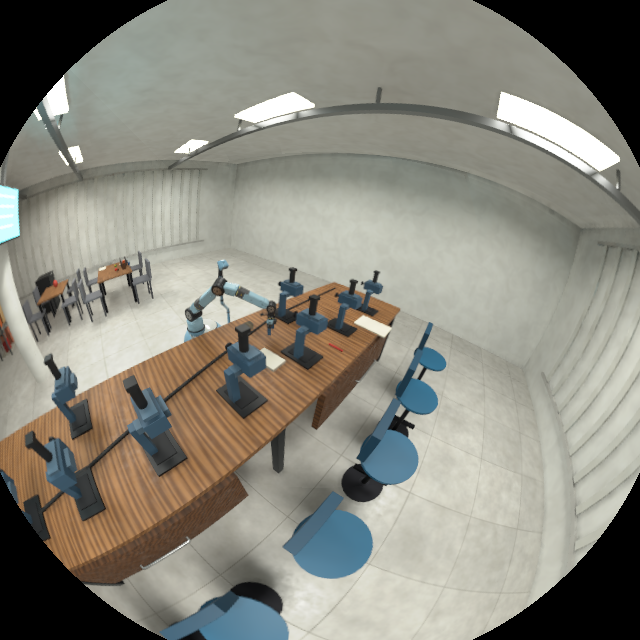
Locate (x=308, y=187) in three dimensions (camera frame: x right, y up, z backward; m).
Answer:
(-0.323, 3.720, -5.205)

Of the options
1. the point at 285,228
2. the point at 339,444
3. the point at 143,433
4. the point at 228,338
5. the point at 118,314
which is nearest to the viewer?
the point at 143,433

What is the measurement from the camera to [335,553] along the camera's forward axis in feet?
2.026

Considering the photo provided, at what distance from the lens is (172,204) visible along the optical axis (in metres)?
5.209

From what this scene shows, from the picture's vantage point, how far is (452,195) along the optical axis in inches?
130.75

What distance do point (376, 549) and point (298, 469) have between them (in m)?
1.038

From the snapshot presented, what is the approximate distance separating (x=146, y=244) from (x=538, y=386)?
35.953 feet

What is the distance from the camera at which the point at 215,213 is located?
22.374 feet

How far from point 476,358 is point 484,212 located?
119.51 inches

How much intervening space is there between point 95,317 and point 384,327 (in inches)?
213.38

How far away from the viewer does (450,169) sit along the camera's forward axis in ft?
10.155

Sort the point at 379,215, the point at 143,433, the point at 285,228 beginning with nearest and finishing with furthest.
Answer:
the point at 143,433
the point at 379,215
the point at 285,228

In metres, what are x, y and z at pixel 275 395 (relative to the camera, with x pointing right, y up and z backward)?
(-0.281, -0.476, -1.271)

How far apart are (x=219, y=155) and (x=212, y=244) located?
11.619 feet

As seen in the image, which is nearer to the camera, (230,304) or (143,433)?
(143,433)

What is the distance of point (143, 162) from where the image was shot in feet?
11.910

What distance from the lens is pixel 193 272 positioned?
5.282 metres

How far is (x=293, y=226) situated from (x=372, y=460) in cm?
619.6

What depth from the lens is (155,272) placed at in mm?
5014

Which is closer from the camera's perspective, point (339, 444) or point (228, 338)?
point (228, 338)

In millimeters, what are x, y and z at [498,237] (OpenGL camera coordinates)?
(3635, 1680, -3049)

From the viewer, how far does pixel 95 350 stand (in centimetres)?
206.2

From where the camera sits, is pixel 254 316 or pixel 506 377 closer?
pixel 254 316
